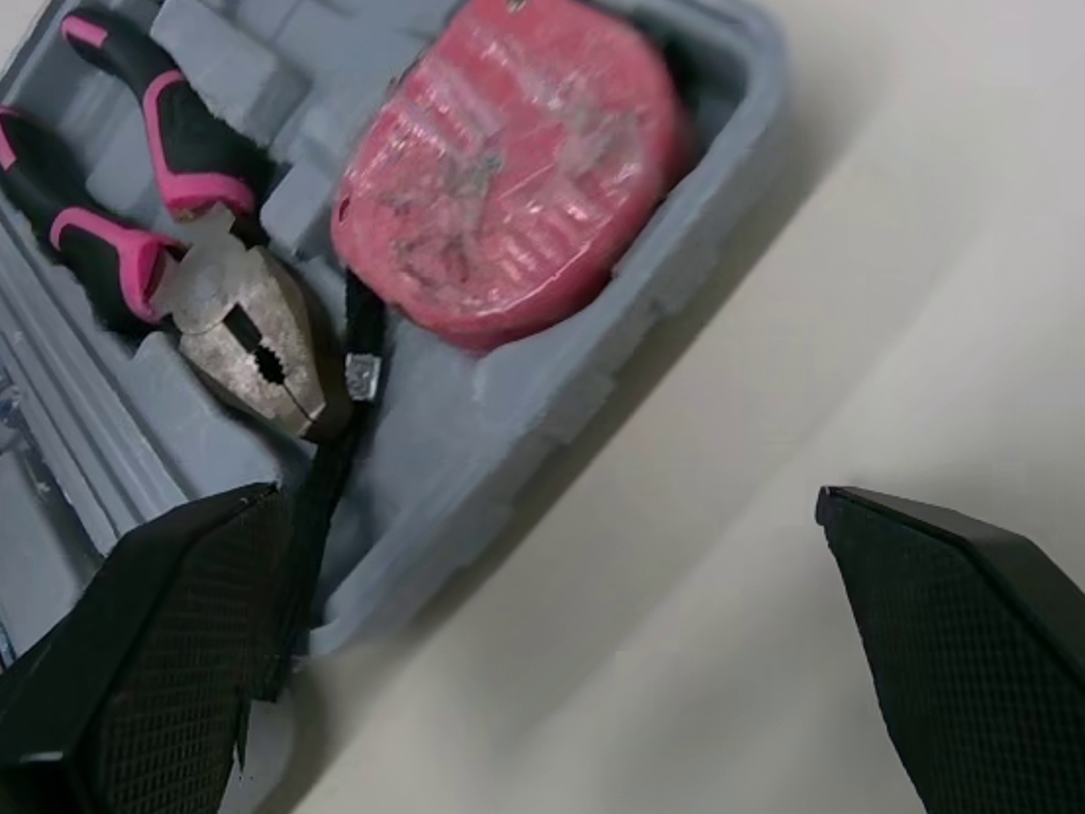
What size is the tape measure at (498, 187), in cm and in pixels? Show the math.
Actual size ~ 5.5 cm
Opposite edges: (408, 317), (616, 18)
Size in pixels = sqrt((616 - 408)**2 + (317 - 18)**2) = 364 px
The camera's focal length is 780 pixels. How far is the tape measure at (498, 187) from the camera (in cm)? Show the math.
Distance from the camera = focal length * actual size / size in pixels = 780 * 5.5 / 364 = 11.8 cm
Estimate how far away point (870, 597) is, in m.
0.088
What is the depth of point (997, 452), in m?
0.097
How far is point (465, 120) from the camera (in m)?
0.126
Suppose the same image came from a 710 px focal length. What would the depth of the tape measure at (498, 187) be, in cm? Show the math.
Distance from the camera = focal length * actual size / size in pixels = 710 * 5.5 / 364 = 10.7 cm
